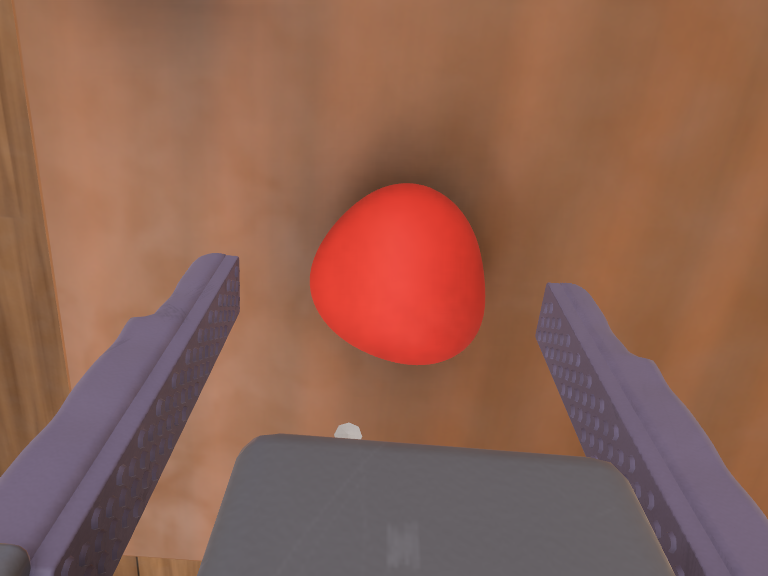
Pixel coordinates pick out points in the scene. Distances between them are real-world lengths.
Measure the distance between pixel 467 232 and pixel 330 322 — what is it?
0.173 feet

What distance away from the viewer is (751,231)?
0.233m

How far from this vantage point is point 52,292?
3.816 ft

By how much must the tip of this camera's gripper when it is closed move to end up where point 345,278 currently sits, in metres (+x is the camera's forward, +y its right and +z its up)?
(0.023, -0.014, 0.005)

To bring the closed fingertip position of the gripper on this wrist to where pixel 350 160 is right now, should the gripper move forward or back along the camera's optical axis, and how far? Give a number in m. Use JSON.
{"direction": "forward", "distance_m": 0.055}

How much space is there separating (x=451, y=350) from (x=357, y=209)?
5.4 centimetres

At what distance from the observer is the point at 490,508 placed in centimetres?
4.4

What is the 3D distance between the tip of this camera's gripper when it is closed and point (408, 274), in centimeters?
1.8

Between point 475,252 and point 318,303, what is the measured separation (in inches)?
2.10

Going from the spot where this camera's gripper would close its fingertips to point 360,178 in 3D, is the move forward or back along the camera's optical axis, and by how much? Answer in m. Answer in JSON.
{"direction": "forward", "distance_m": 0.058}

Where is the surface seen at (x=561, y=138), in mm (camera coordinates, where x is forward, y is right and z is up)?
(219, 62, 52)

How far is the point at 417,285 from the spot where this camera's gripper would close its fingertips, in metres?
0.018

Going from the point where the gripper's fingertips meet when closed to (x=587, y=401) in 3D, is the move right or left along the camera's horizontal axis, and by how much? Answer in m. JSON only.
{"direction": "right", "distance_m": 0.039}

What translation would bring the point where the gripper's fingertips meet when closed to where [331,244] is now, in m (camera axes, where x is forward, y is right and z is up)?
(0.031, -0.019, 0.016)

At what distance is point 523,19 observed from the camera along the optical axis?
8.01 inches

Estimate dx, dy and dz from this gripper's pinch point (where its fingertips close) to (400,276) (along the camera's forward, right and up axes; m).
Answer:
(0.016, 0.003, 0.006)

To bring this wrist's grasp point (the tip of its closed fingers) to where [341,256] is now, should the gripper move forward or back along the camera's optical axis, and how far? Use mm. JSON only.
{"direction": "forward", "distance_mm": 26}

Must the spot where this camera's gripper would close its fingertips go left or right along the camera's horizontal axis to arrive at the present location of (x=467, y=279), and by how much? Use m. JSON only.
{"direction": "right", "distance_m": 0.024}

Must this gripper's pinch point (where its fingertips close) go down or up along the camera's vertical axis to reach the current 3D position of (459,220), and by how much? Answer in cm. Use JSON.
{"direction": "up", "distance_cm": 2.4}

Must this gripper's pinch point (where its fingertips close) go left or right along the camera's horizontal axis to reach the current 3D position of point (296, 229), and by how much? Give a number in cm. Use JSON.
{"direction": "left", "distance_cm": 3.5}
